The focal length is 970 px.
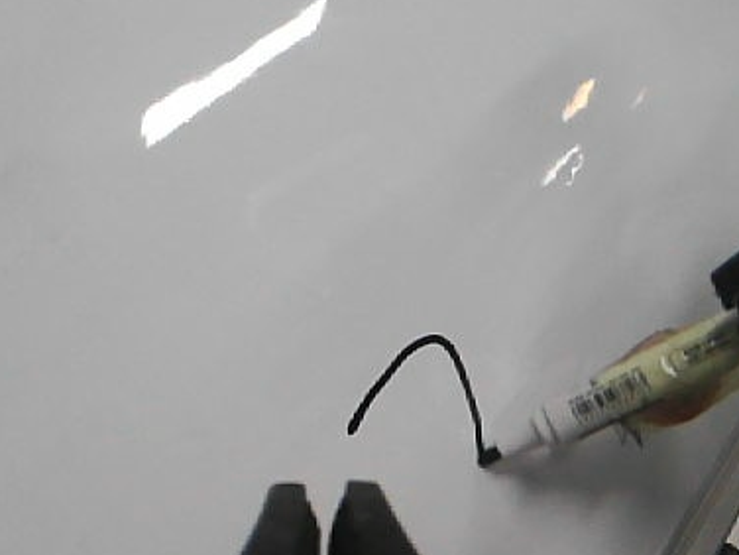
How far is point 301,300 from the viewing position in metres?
0.27

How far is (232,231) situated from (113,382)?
53mm

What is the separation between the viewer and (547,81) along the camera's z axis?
345mm

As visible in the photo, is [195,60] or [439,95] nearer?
[195,60]

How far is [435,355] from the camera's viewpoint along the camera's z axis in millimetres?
296

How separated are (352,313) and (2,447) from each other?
105 millimetres

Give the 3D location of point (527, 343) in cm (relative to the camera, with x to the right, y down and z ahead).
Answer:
(5.2, 2.2, 32.1)

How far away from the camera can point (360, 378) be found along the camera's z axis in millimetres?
277

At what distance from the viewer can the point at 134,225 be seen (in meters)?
0.24

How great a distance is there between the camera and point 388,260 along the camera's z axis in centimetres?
28.9

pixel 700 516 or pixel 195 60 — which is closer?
pixel 195 60

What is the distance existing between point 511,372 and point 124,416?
5.30 inches

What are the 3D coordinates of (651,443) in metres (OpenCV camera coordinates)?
(0.101, 0.060, 0.356)

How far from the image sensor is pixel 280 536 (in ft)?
0.31

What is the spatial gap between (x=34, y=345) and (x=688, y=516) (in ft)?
0.83

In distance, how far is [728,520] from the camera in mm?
370

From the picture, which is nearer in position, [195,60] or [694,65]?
[195,60]

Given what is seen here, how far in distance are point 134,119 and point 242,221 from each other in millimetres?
39

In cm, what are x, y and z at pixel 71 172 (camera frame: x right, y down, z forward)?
(-7.1, -2.5, 23.0)

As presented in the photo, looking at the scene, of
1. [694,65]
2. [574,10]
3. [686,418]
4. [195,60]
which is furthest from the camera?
[694,65]

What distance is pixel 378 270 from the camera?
28.6 centimetres

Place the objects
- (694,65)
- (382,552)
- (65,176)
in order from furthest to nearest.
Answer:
1. (694,65)
2. (65,176)
3. (382,552)

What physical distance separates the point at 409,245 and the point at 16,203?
0.12 meters
